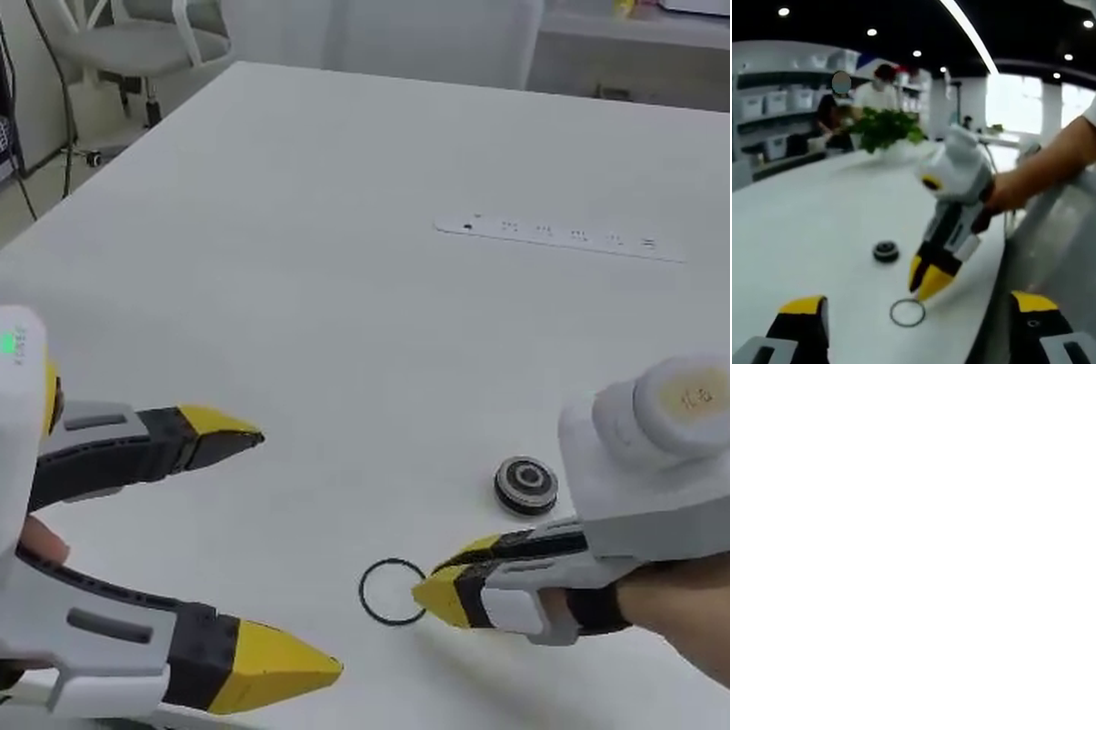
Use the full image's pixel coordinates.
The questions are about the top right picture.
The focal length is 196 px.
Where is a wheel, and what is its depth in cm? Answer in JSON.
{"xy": [886, 251], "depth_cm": 30.8}
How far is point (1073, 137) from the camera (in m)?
0.222
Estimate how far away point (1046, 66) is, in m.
2.762
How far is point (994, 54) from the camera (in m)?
3.179
